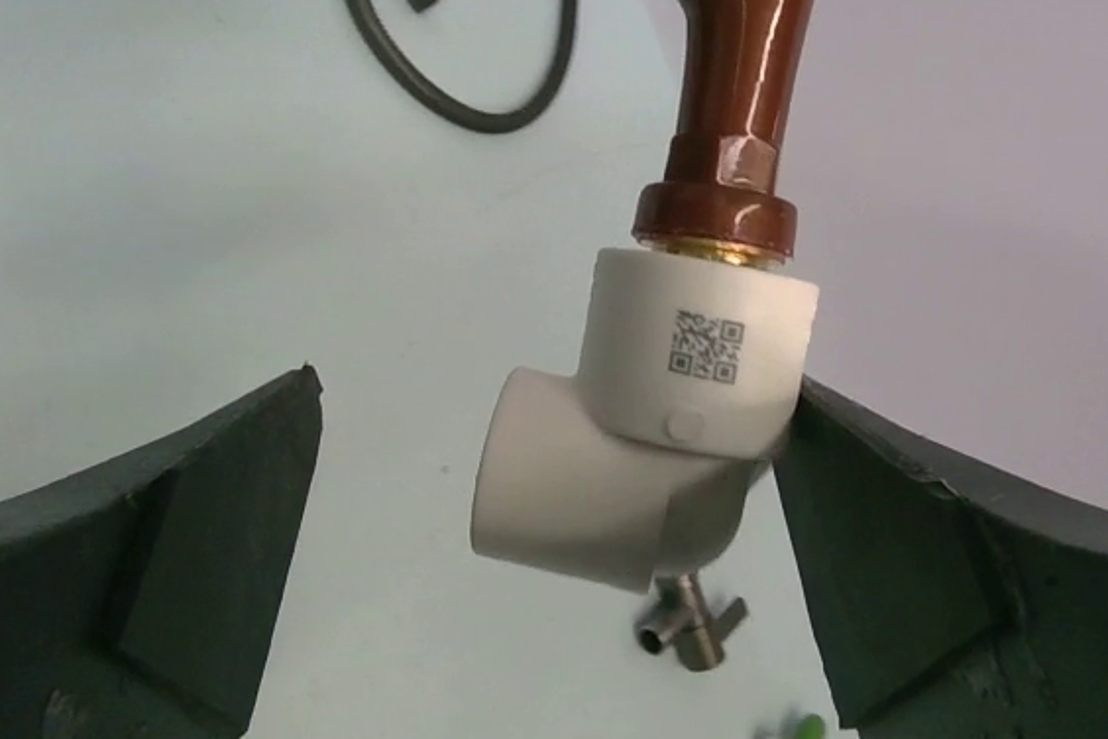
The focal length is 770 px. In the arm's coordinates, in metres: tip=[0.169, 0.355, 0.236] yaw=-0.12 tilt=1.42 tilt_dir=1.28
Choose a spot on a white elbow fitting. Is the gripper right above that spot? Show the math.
White elbow fitting: at (619, 468)
Going straight down, the gripper lands at: (540, 383)
Gap right in the picture ≈ -0.009 m (measured parallel to the ground, though from here the point appears right of the landing spot)
Gap up in the picture ≈ -0.023 m
Picture right, in the arm's axes = (cos(yaw), sin(yaw)) = (cos(-0.12), sin(-0.12)) = (0.993, -0.120)
Picture up, in the arm's axes = (-sin(yaw), cos(yaw)) = (0.120, 0.993)
Move = gap right × picture right + gap up × picture up = -0.009 × (0.993, -0.120) + (-0.023) × (0.120, 0.993) = (-0.012, -0.022) m
Target = tip + move = (0.169, 0.355) + (-0.012, -0.022) = (0.157, 0.333) m
Distance to move = √((-0.012)² + (-0.022)²) = 0.025 m
Lined up (within 0.02 m)? 0.025 ≥ 0.02, so no
